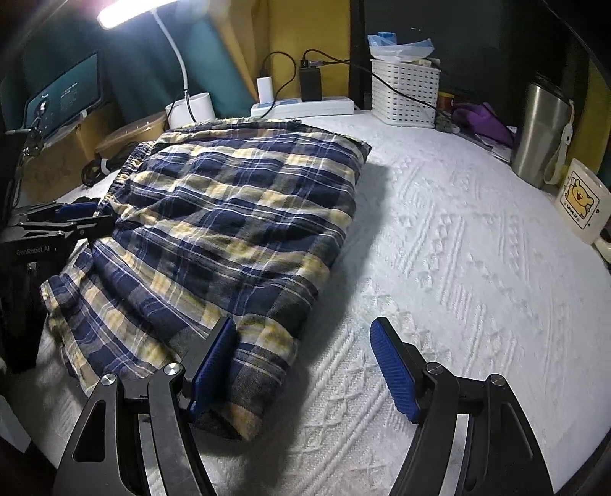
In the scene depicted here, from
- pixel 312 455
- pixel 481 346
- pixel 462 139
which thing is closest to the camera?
pixel 312 455

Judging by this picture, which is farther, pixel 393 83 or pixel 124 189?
pixel 393 83

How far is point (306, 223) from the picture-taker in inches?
5.69

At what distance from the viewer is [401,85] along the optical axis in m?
0.266

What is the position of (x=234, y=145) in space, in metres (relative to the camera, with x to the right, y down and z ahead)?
(-0.062, -0.105, 0.187)

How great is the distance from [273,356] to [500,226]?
0.738ft

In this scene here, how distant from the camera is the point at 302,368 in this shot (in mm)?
113

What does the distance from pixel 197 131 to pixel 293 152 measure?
0.383 feet

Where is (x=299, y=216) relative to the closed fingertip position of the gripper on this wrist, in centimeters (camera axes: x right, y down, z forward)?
(-0.4, -6.5, 1.8)

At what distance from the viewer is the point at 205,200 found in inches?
6.22

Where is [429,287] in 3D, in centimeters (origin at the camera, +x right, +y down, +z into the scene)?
(8.1, 1.7, 13.6)

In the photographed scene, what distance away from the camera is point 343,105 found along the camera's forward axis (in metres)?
0.358

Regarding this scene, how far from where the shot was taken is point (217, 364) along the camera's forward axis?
0.084 meters

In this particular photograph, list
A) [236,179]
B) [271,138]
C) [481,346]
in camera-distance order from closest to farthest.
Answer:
[481,346], [236,179], [271,138]

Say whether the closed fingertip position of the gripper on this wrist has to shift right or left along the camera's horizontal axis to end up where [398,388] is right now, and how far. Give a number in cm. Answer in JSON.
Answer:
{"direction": "right", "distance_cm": 3.5}

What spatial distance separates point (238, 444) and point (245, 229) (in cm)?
12.4

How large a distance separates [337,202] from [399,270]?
0.205 ft

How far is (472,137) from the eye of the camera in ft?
0.947

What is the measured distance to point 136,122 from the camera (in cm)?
34.5

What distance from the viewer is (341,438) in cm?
8.8

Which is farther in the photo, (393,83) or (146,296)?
(393,83)

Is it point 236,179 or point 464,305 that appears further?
point 236,179

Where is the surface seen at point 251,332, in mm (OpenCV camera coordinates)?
(-24, 33, 105)

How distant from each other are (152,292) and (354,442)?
138mm

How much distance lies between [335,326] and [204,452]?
0.335 ft

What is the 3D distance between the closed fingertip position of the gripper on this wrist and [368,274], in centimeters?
5.2

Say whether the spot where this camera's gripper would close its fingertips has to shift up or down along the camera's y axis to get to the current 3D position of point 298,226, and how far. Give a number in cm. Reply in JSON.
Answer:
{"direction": "up", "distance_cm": 5.9}
